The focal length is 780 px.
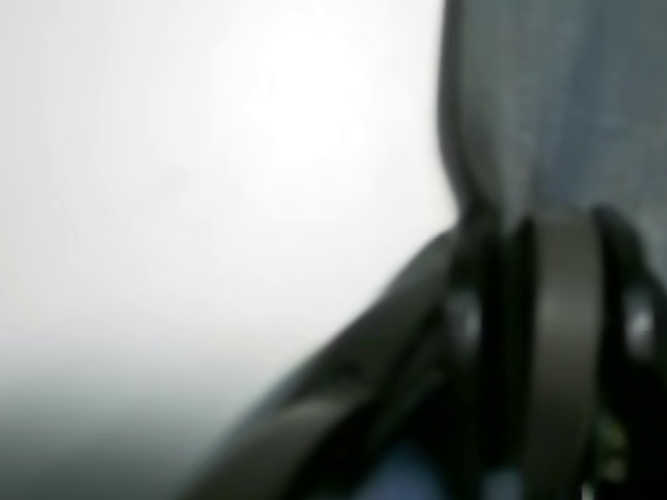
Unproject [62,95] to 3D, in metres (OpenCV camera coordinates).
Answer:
(-0.034, -0.020, 0.115)

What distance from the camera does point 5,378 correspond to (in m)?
0.116

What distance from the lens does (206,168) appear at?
116 millimetres

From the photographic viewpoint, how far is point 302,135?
0.118 metres

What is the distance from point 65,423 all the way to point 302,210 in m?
0.043

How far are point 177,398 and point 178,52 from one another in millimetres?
47

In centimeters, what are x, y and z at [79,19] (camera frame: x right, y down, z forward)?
(-3.1, -3.0, 11.5)

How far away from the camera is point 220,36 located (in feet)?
0.383

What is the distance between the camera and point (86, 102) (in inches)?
4.54

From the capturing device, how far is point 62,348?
4.56 inches

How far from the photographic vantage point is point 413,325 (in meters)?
0.094

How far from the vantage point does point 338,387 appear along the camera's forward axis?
0.086 m

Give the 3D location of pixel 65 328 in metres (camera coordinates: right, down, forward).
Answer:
(-0.034, 0.011, 0.116)

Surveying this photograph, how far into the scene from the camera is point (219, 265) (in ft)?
0.384
